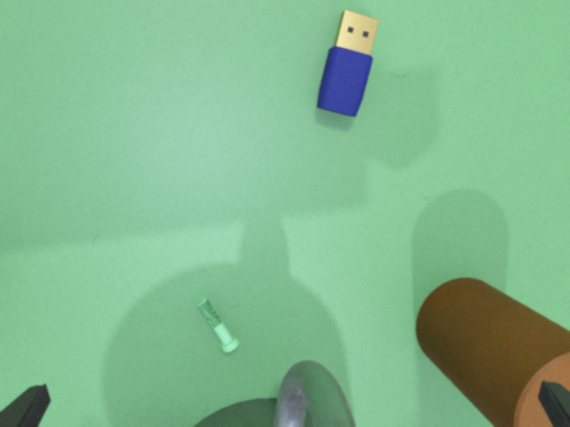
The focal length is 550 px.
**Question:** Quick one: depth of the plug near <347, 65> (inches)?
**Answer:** I'd estimate 6.9 inches.

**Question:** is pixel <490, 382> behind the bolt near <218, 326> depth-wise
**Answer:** no

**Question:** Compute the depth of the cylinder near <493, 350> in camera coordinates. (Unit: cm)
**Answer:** The camera is 15.9 centimetres from the cylinder near <493, 350>.

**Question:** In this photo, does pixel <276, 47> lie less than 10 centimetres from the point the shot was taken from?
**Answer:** no

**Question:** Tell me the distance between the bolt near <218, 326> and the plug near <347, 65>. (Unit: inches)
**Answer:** Best guess: 3.9 inches.

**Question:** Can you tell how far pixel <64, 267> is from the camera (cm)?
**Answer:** 18.2 centimetres from the camera.

